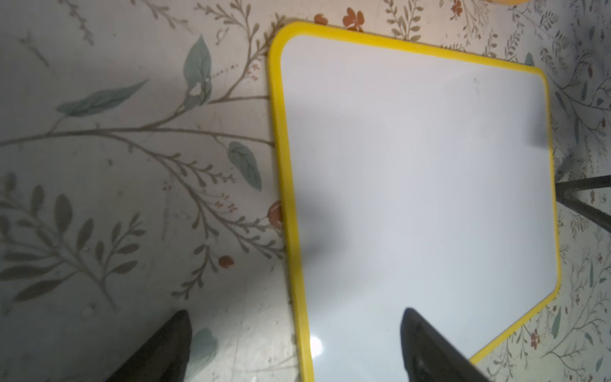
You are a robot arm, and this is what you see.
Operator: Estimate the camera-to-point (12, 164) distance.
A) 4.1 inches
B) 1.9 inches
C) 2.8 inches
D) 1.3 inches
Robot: C
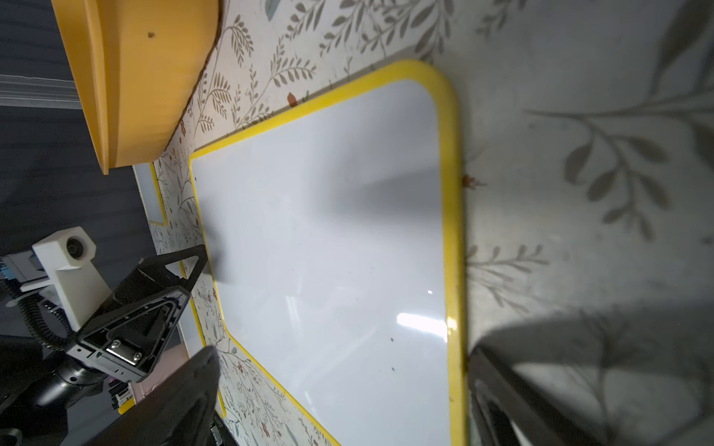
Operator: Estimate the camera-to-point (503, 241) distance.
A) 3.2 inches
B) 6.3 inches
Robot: A
